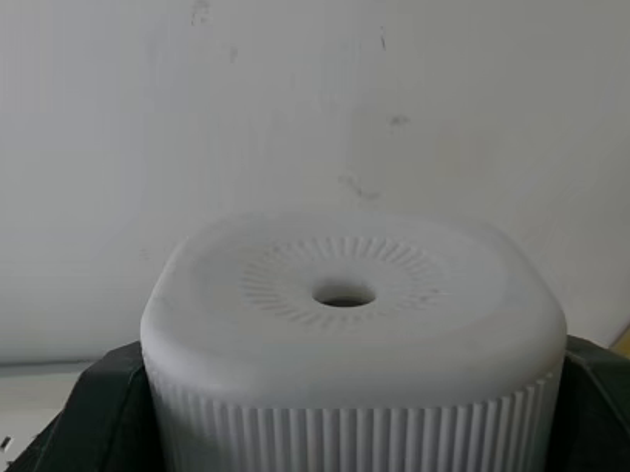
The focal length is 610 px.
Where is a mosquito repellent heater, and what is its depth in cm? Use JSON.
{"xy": [354, 369], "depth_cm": 6.7}
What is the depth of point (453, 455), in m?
0.070
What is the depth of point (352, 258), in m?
0.095
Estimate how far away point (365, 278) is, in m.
0.089
